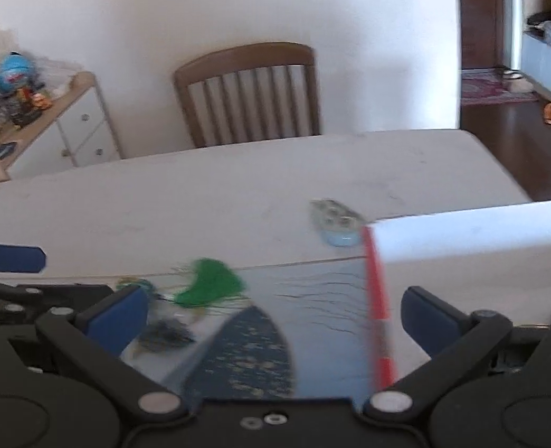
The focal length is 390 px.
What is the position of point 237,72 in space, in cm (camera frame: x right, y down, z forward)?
(-11.9, -47.3, 116.3)

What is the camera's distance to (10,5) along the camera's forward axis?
3.414 feet

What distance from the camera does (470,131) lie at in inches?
81.87

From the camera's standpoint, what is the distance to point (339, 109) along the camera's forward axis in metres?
1.329

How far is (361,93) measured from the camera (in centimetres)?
128.9

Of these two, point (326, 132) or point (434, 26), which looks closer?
point (434, 26)

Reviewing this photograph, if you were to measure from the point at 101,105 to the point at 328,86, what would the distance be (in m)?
0.816

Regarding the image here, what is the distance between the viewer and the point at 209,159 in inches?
25.67

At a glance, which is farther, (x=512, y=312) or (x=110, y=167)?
(x=110, y=167)

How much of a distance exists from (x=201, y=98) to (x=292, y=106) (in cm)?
30.2

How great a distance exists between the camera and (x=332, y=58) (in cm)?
121.7

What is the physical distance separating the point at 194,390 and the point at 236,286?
12.9 cm

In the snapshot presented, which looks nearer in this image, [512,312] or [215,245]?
[512,312]

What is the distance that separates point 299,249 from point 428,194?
0.188m

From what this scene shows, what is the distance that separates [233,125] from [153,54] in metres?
0.376

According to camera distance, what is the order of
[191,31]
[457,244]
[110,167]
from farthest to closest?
[191,31] > [110,167] > [457,244]

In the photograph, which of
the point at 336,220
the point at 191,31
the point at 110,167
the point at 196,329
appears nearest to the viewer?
the point at 196,329

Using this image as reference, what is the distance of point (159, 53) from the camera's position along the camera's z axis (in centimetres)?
120.4

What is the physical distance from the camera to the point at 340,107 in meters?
1.325

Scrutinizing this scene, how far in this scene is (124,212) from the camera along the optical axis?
1.888 feet

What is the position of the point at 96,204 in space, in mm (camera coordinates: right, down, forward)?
(-298, -30, 609)

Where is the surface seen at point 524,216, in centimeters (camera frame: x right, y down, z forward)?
(21.0, -0.3, 28.4)

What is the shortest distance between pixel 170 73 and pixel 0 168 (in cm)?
68.6
